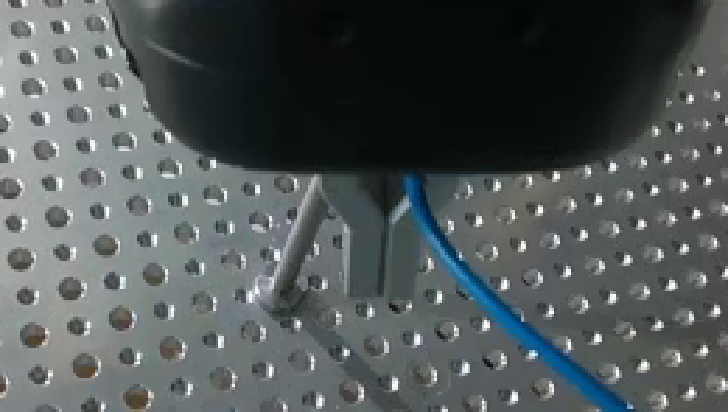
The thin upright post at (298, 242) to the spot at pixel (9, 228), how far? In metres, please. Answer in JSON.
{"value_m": 0.106}
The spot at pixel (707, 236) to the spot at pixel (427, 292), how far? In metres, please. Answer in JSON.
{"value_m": 0.130}
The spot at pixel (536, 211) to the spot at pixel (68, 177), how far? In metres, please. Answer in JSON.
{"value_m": 0.183}
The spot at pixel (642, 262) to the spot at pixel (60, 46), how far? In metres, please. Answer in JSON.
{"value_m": 0.247}
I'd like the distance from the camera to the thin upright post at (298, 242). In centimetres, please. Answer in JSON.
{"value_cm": 26.7}
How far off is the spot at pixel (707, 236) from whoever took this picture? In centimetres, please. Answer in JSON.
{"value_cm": 36.6}
